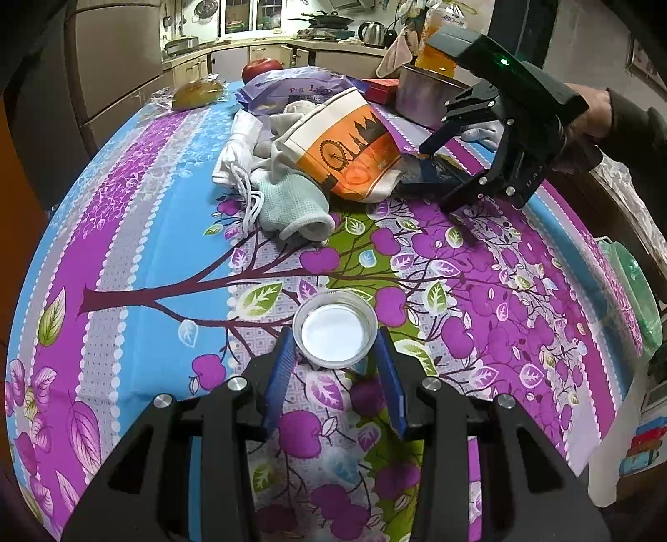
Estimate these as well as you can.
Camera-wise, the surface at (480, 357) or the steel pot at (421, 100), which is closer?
From the camera's viewpoint, the closer of the surface at (480, 357) and the steel pot at (421, 100) is the surface at (480, 357).

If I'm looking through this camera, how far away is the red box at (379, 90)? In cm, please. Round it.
The camera sees the red box at (379, 90) at a depth of 34 cm.

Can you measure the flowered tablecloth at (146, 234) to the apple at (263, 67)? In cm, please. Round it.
The real-world distance between the flowered tablecloth at (146, 234) and the apple at (263, 67) is approximately 37 cm.

